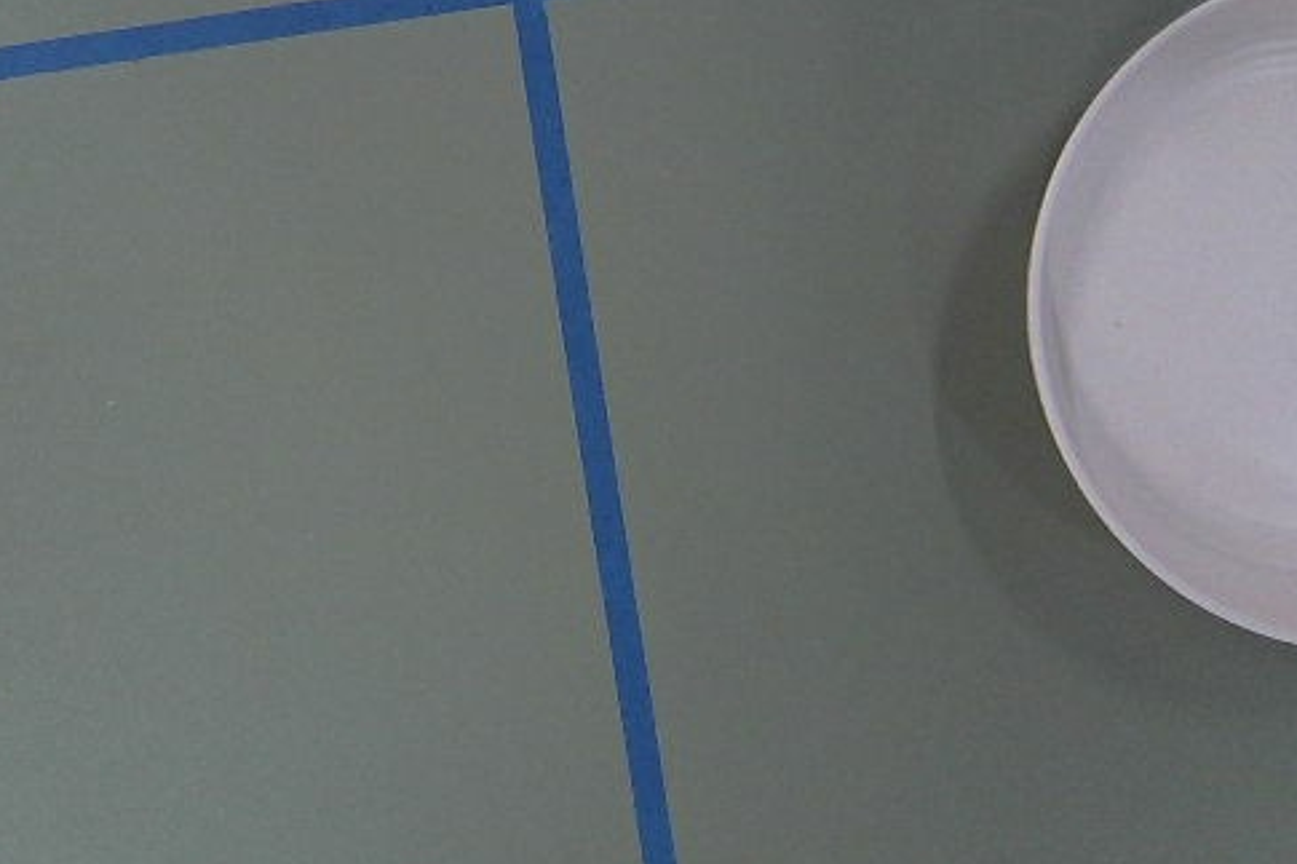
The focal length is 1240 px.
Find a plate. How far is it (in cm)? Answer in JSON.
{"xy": [1188, 226], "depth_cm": 37.8}
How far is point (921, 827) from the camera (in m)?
0.382
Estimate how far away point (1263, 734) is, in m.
0.381
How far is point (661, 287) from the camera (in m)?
0.385
